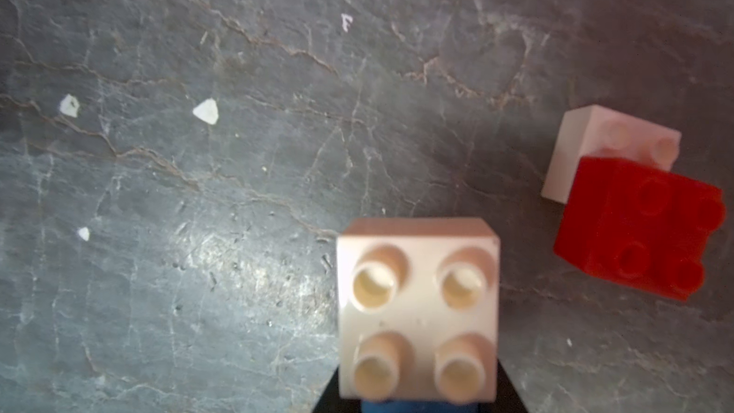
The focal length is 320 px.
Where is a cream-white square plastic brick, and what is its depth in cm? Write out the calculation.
Pixel: (418, 268)
Endpoints: (339, 310), (497, 310)
Apparent span = 497 - 339 = 158 px
Physical span: about 3.1 cm
Depth = focal length * physical span / apparent span = 320 * 3.1 / 158 = 6.3 cm
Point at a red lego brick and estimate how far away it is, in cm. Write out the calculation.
Pixel: (643, 216)
Endpoints: (623, 284), (657, 169)
Apparent span = sqrt((657 - 623)^2 + (284 - 169)^2) = 120 px
Physical span: about 3.0 cm
Depth = focal length * physical span / apparent span = 320 * 3.0 / 120 = 8.0 cm
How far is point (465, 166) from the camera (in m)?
0.122
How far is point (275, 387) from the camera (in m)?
0.127
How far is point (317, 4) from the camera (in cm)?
11.4
